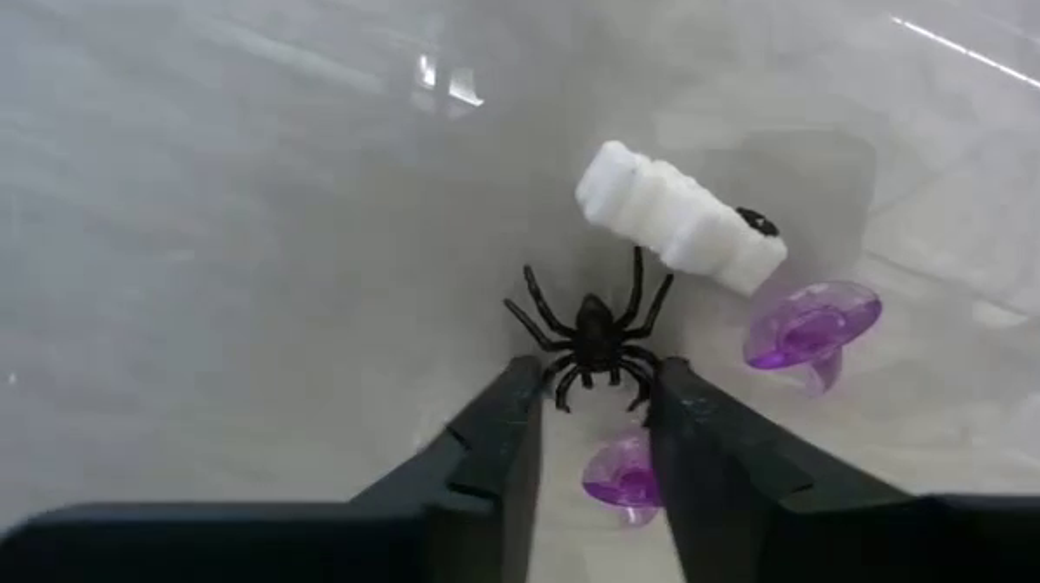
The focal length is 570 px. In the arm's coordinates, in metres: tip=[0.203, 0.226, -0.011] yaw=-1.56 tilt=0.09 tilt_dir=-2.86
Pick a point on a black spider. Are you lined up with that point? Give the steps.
Black spider: pixel (592, 344)
Where the gripper would land: (606, 387)
Gap right in the image ~ -0.004 m
Gap up in the image ~ 0.014 m
Image right, in the arm's axes = (cos(yaw), sin(yaw)) = (cos(-1.56), sin(-1.56)) = (0.011, -1.000)
Image up, in the arm's axes = (-sin(yaw), cos(yaw)) = (1.000, 0.011)
Move = gap right * image right + gap up * image up = -0.004 * (0.011, -1.000) + 0.014 * (1.000, 0.011) = (0.014, 0.004) m
Target = tip + move = (0.203, 0.226) + (0.014, 0.004) = (0.217, 0.230) m
Distance to move = sqrt(0.014**2 + 0.004**2) = 0.015 m
Lined up (within 0.02 m)? 0.015 < 0.02, so yes
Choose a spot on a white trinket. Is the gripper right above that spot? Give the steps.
White trinket: pixel (683, 221)
Where the gripper would land: (606, 387)
Gap right in the image ~ 0.007 m
Gap up in the image ~ 0.039 m
Image right, in the arm's axes = (cos(yaw), sin(yaw)) = (cos(-1.56), sin(-1.56)) = (0.011, -1.000)
Image up, in the arm's axes = (-sin(yaw), cos(yaw)) = (1.000, 0.011)
Move = gap right * image right + gap up * image up = 0.007 * (0.011, -1.000) + 0.039 * (1.000, 0.011) = (0.039, -0.007) m
Target = tip + move = (0.203, 0.226) + (0.039, -0.007) = (0.242, 0.219) m
Distance to move = sqrt(0.039**2 + (-0.007)**2) = 0.040 m
Lined up (within 0.02 m)? 0.040 >= 0.02, so no
